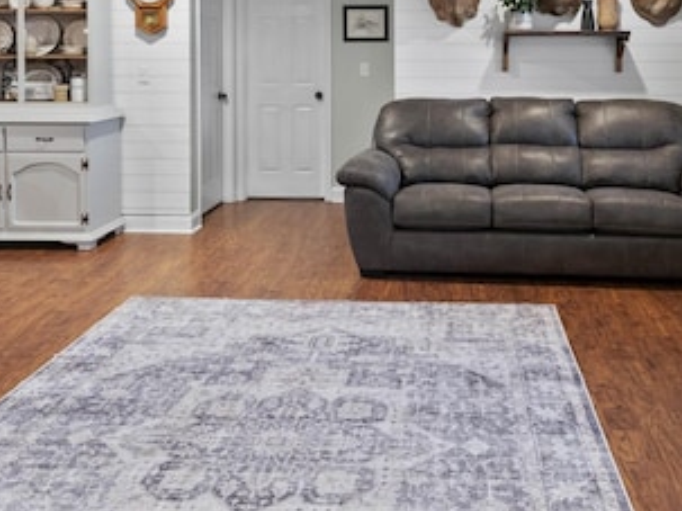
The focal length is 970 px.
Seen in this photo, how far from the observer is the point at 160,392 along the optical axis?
143 inches

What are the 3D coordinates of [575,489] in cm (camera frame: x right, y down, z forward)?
(65, 65, 269)

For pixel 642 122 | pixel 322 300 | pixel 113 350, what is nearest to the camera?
pixel 113 350

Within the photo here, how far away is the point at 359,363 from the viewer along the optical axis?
3940mm

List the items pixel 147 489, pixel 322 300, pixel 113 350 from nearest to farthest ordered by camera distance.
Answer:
pixel 147 489 < pixel 113 350 < pixel 322 300

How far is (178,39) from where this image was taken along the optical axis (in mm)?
6991

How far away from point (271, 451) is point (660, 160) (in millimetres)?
3737

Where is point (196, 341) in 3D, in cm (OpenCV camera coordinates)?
(-62, 37, 431)

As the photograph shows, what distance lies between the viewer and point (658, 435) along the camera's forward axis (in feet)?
10.2

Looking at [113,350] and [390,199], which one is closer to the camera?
[113,350]

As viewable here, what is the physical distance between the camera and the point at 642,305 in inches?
194

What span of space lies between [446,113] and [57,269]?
2.59m

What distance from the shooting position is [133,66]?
278 inches

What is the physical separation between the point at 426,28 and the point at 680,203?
227 centimetres

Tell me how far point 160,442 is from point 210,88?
5181 mm

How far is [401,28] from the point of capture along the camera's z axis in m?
6.61

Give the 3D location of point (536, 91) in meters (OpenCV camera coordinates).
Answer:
(1.36, -1.14, 6.58)

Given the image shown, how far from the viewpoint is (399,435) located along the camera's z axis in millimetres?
3144

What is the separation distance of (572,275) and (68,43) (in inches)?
158

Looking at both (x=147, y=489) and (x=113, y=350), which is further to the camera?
(x=113, y=350)

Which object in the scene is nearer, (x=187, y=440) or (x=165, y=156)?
(x=187, y=440)

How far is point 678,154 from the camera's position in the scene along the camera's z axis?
5.85 metres

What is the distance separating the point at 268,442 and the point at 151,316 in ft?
5.90
